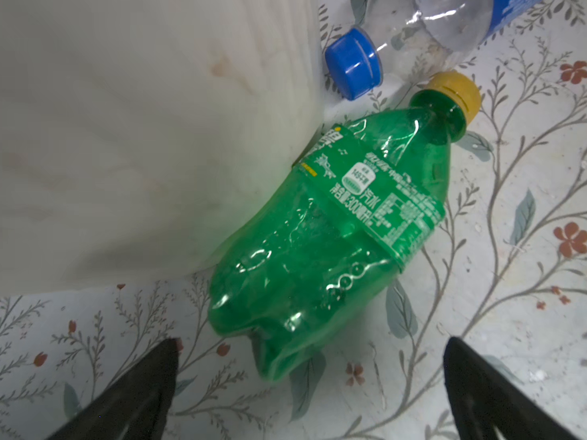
Would choosing the yellow cap at x=451, y=83 be an error if the request was for whichever of the yellow cap at x=451, y=83 and the green bottle at x=352, y=213 is further left in the image?
Yes.
Suppose the green bottle at x=352, y=213 is centered in the frame; which way should the camera turn to center the yellow cap at x=451, y=83 instead, left or right?
Right.
